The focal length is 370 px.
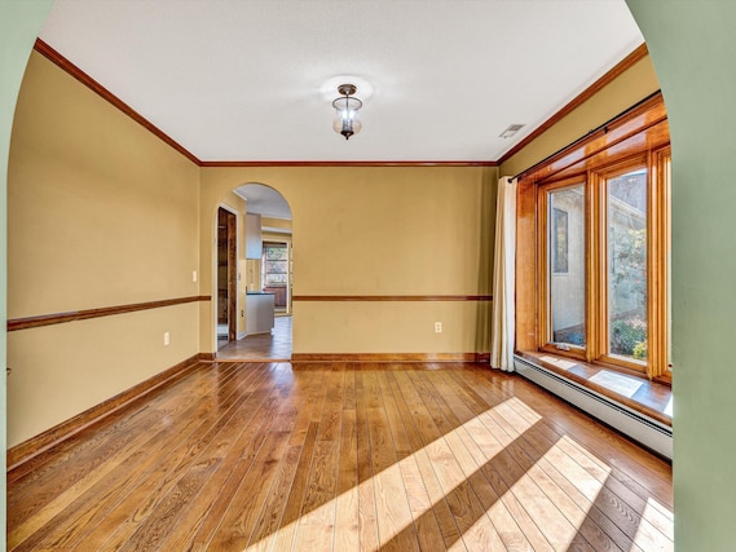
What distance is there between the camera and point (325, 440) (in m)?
2.30

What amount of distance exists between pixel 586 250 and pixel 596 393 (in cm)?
130

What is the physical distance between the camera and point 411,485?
1.83 metres

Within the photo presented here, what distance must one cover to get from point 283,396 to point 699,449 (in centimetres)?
284

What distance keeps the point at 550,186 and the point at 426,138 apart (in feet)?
4.43

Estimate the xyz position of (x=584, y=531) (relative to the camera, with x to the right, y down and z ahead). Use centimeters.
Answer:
(86, 103, 154)

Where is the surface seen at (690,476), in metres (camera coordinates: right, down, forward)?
(0.59, 0.37, 0.71)

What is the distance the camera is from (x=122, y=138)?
2.80 metres

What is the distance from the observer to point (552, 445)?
229cm

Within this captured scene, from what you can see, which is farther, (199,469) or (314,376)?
(314,376)

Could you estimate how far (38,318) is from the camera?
2.04 m

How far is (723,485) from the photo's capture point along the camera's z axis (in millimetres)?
640

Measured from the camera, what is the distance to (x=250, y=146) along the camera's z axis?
3759 millimetres

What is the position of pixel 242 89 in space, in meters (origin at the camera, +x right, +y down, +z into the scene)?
(-0.90, -1.32, 2.59)

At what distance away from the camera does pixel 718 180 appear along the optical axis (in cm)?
64

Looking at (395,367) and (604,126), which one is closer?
(604,126)

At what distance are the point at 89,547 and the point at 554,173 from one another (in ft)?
13.7

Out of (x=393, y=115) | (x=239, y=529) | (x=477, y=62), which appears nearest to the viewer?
(x=239, y=529)

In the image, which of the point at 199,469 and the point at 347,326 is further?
the point at 347,326

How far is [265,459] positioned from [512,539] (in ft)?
4.16

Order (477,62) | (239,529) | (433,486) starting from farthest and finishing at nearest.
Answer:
(477,62) > (433,486) > (239,529)

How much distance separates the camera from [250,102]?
2.79m

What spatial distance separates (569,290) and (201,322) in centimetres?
395
